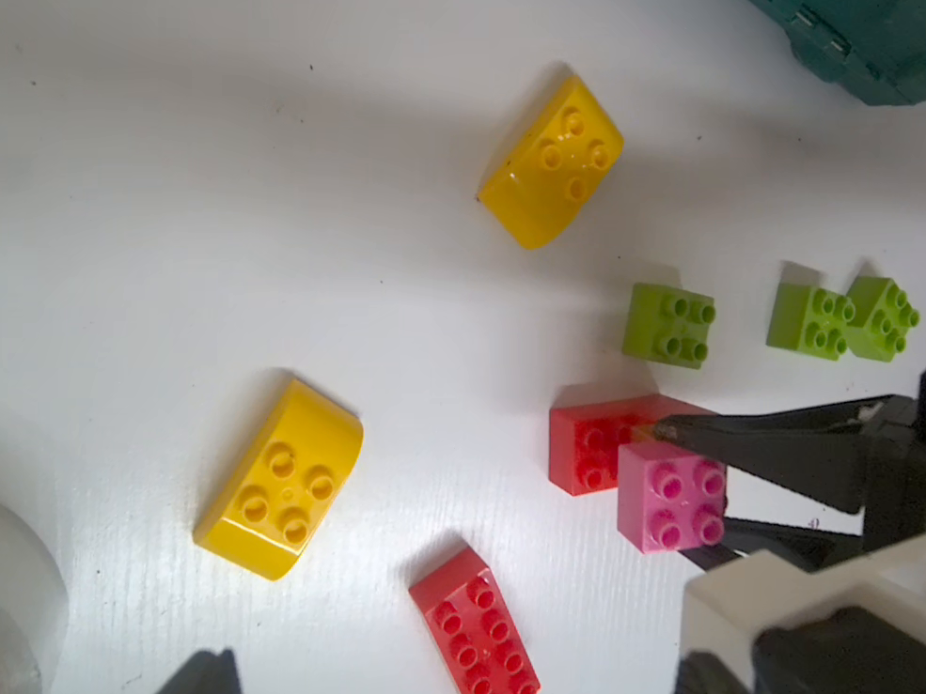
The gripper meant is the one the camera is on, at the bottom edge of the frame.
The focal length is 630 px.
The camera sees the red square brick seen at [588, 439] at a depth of 26.3 cm.
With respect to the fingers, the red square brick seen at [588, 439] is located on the right.
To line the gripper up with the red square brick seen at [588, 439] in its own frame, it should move 5.5 cm to the right and 6.9 cm down.
